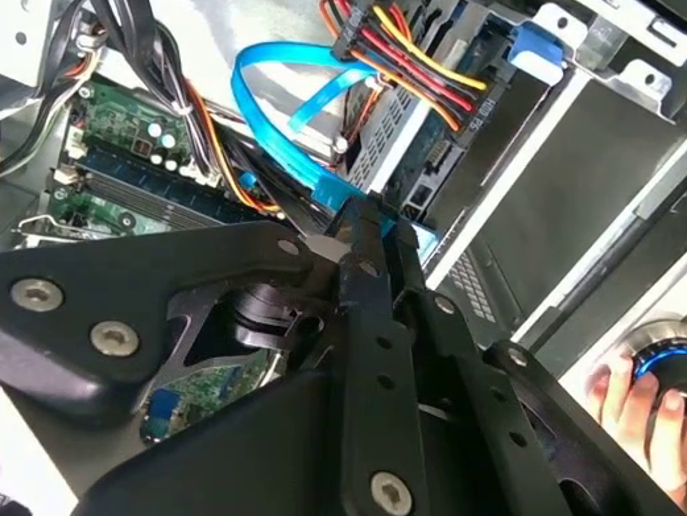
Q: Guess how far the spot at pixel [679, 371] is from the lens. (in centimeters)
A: ~40.6 cm
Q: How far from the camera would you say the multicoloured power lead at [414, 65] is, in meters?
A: ~0.167 m
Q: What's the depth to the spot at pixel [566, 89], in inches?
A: ~6.8 in
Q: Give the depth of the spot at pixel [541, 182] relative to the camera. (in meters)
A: ~0.281 m
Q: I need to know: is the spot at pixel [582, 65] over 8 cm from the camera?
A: Yep
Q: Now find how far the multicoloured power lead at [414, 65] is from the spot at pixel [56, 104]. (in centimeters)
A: ~23.3 cm
